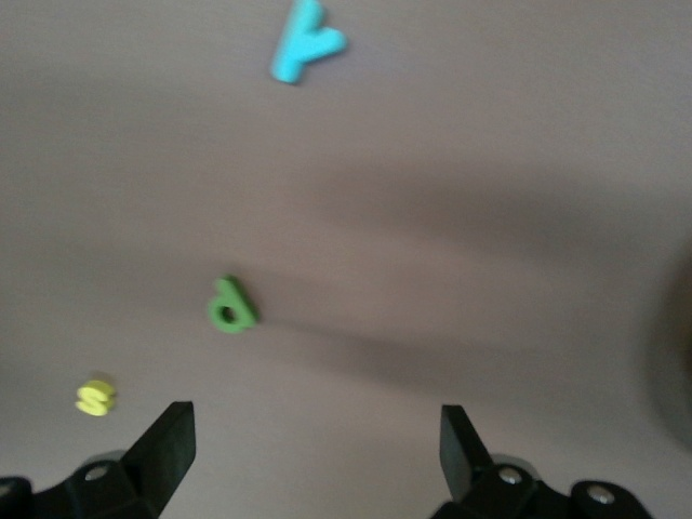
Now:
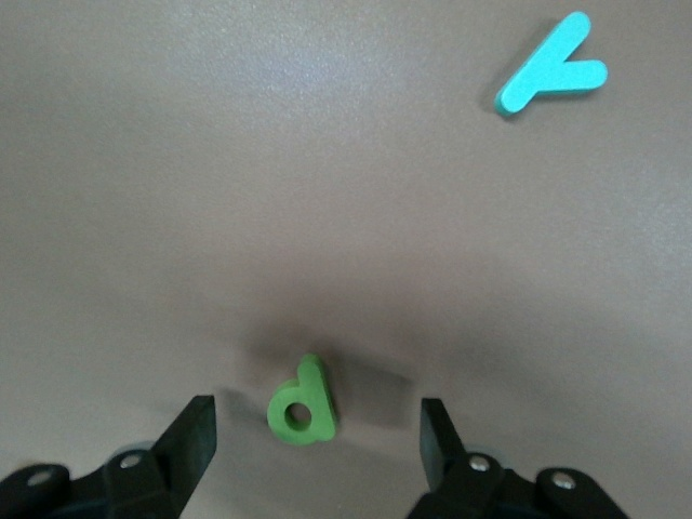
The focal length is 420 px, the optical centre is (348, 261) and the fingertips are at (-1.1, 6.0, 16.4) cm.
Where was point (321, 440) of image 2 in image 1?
[251, 327]
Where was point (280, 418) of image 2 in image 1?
[218, 318]
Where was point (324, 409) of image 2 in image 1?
[245, 309]
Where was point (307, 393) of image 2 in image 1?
[230, 300]
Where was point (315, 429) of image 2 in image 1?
[243, 322]
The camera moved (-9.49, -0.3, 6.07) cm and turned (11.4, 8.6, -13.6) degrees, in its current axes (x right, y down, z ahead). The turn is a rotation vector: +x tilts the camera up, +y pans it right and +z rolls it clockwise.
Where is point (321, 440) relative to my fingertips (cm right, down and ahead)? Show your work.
Match in image 1: (251, 327)
Lens distortion: small
Corrected for the turn = (251, 327) rotated by (-11.4, -8.6, 13.6) degrees = (150, 386)
Shift in x = 150 − 321 = -171 px
Pixels from centre = 150 − 348 = -198 px
Depth = (focal length × move right − pixels from centre × move ahead) ÷ shift = (420 × (-9.49) − (-198) × 6.07) ÷ (-171) = (-3985.8 − (-1201.86)) ÷ (-171) = -2783.94 ÷ (-171) = 16.3 cm
Right of the camera = (x − centre x) × depth ÷ focal length = (321 − 348) × 16.3 ÷ 420 = -1.0 cm
Down from the camera = (y − centre y) × depth ÷ focal length = (440 − 261) × 16.3 ÷ 420 = 6.9 cm
Offset = (right, down, depth) − fingertips = (-1.0, 6.9, 16.3) − (-1.1, 6.0, 16.4) = (0.1, 0.9, -0.1) cm
Between the fingers? maybe
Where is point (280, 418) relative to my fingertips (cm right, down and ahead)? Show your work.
Match in image 1: (218, 318)
Lens distortion: small
Corrected for the turn = (218, 318) rotated by (-11.4, -8.6, 13.6) degrees = (116, 368)
Shift in x = 116 − 280 = -164 px
Pixels from centre = 116 − 348 = -232 px
Depth = (focal length × move right − pixels from centre × move ahead) ÷ shift = (420 × (-9.49) − (-232) × 6.07) ÷ (-164) = (-3985.8 − (-1408.24)) ÷ (-164) = -2577.56 ÷ (-164) = 15.7 cm
Right of the camera = (x − centre x) × depth ÷ focal length = (280 − 348) × 15.7 ÷ 420 = -2.5 cm
Down from the camera = (y − centre y) × depth ÷ focal length = (418 − 261) × 15.7 ÷ 420 = 5.9 cm
Offset = (right, down, depth) − fingertips = (-2.5, 5.9, 15.7) − (-1.1, 6.0, 16.4) = (-1.4, -0.1, -0.7) cm
Between the fingers? yes
